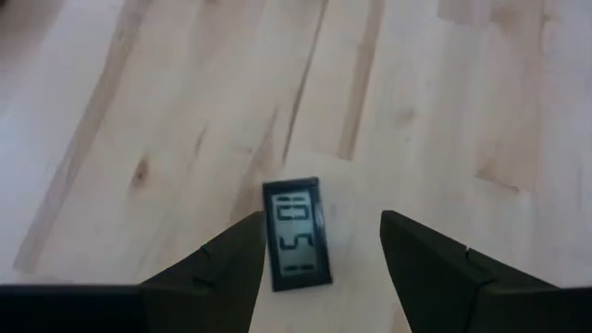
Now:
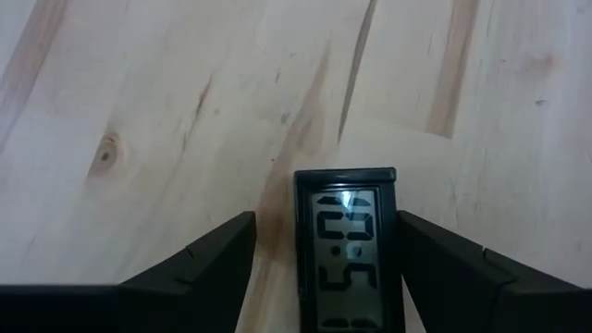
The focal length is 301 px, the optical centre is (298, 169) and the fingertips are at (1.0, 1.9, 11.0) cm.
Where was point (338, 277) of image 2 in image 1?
[290, 241]
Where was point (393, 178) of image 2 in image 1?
[317, 183]
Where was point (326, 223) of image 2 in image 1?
[281, 211]
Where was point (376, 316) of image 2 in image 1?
[313, 262]
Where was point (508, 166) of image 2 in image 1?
[387, 178]
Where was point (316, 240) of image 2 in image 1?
[276, 222]
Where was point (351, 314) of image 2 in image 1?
[299, 262]
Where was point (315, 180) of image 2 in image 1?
[275, 187]
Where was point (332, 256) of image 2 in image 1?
[286, 230]
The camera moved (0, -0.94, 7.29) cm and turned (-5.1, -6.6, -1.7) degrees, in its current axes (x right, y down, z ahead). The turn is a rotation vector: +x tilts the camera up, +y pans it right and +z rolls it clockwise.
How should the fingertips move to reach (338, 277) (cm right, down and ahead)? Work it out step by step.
Match in image 1: (290, 241)
Lens distortion: small
Without the rotation = (290, 241) rotated by (5.1, 6.6, 1.7) degrees = (323, 214)
Parallax in y = 214 − 277 = -63 px
Pixels from centre = 214 − 169 = 45 px
Depth = (focal length × move down − pixels from centre × move ahead) / parallax = (301 × (-0.94) − 45 × 7.29) / (-63) = (-282.94 − 328.05) / (-63) = -610.99 / (-63) = 9.7 cm
Right of the camera = (x − centre x) × depth / focal length = (338 − 298) × 9.7 / 301 = 1.3 cm
Down from the camera = (y − centre y) × depth / focal length = (277 − 169) × 9.7 / 301 = 3.5 cm
From the fingertips = (right, down, depth) − fingertips = (1.3, 3.5, 9.7) − (1.0, 1.9, 11.0) = (0.3, 1.6, -1.3) cm
Between the fingers? maybe
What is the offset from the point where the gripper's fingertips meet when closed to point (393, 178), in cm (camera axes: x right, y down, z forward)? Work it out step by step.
Match in image 1: (317, 183)
Lens distortion: small
Without the rotation = (317, 183) rotated by (5.1, 6.6, 1.7) degrees = (352, 157)
Parallax in x = 352 − 393 = -41 px
Pixels from centre = 352 − 298 = 54 px
Depth = (focal length × move right − pixels from centre × move ahead) / parallax = (301 × 0 − 54 × 7.29) / (-41) = (0 − 393.66) / (-41) = -393.66 / (-41) = 9.6 cm
Right of the camera = (x − centre x) × depth / focal length = (393 − 298) × 9.6 / 301 = 3.0 cm
Down from the camera = (y − centre y) × depth / focal length = (178 − 169) × 9.6 / 301 = 0.3 cm
From the fingertips = (right, down, depth) − fingertips = (3.0, 0.3, 9.6) − (1.0, 1.9, 11.0) = (2.0, -1.6, -1.4) cm
Between the fingers? no
